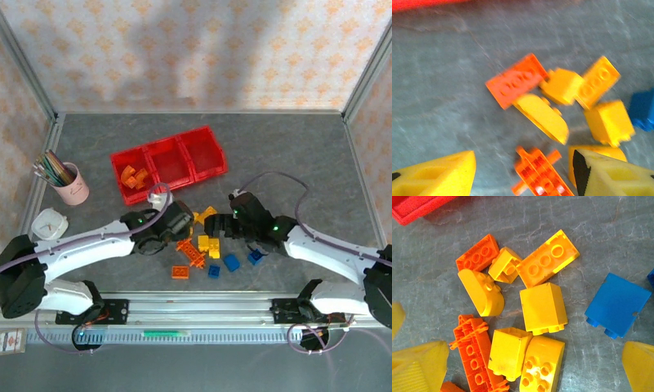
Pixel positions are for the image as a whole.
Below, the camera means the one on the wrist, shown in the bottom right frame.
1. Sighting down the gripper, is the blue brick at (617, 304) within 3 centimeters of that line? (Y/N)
N
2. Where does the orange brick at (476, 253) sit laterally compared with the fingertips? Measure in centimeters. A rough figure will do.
left: 7 centimeters
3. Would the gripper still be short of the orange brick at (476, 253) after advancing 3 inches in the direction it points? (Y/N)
Y
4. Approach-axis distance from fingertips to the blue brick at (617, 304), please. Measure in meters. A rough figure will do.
0.04 meters
